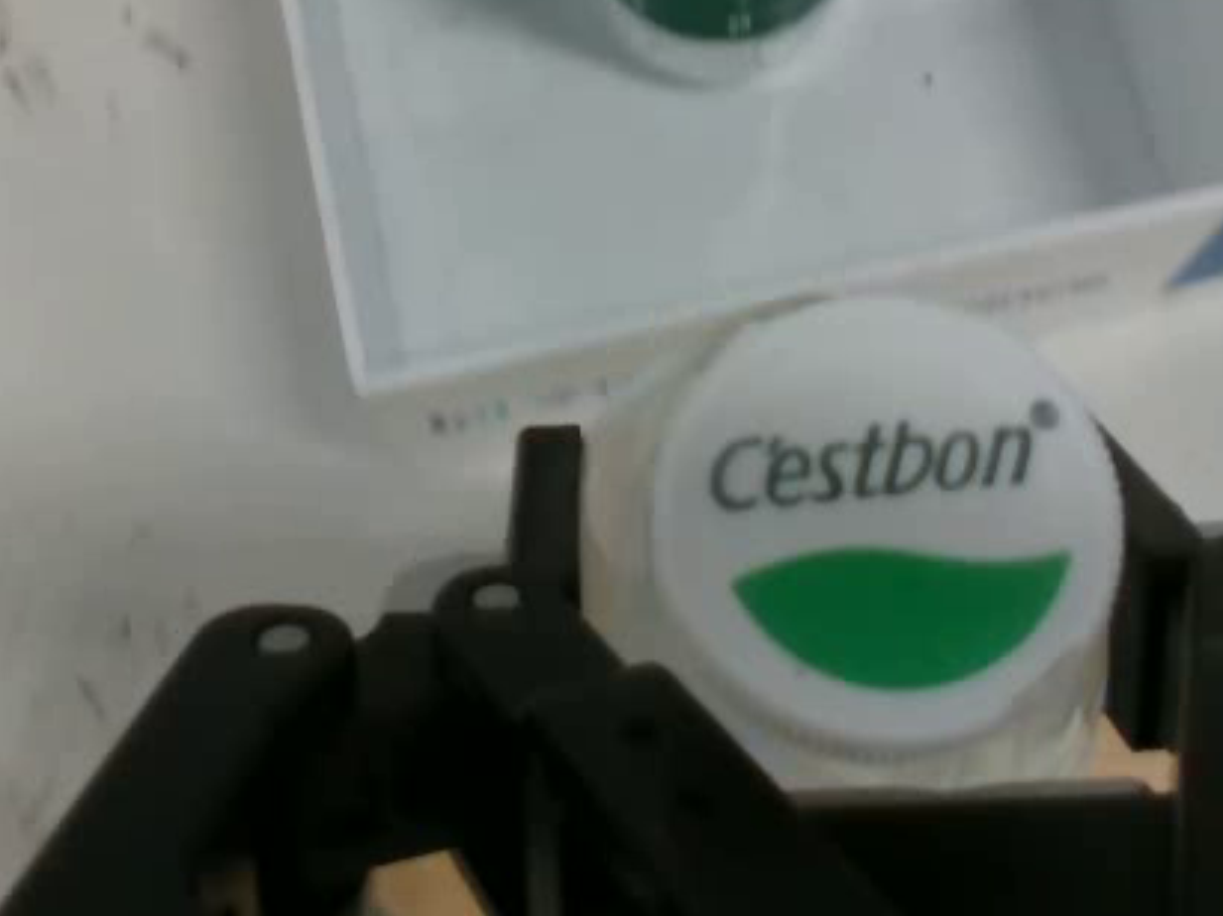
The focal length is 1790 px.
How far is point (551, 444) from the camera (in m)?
0.177
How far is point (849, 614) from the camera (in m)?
0.151
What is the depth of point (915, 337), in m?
0.161
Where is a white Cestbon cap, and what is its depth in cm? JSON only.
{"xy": [882, 527], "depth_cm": 15.4}
